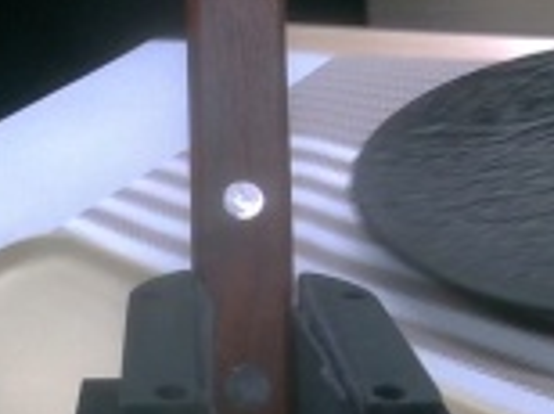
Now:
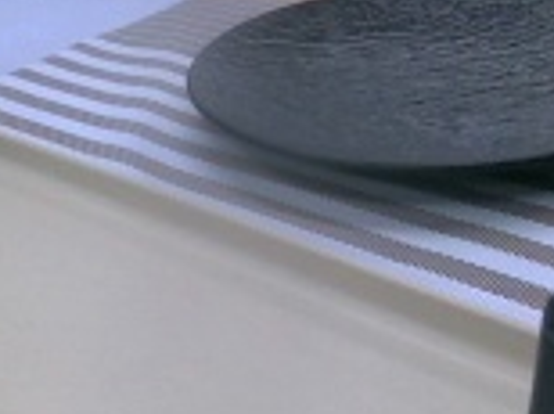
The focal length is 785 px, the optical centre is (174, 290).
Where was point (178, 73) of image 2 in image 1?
[332, 170]
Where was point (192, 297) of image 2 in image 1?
out of view
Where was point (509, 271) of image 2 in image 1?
out of view
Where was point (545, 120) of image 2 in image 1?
out of view
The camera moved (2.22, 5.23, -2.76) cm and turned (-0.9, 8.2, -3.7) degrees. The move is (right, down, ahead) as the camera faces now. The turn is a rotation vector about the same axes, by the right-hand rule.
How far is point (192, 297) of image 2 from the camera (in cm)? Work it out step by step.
In image 1: out of view, so can't triangulate
Depth by eye: about 24.6 cm
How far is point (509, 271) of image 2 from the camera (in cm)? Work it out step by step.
In image 1: out of view, so can't triangulate
Depth by eye: about 24.1 cm
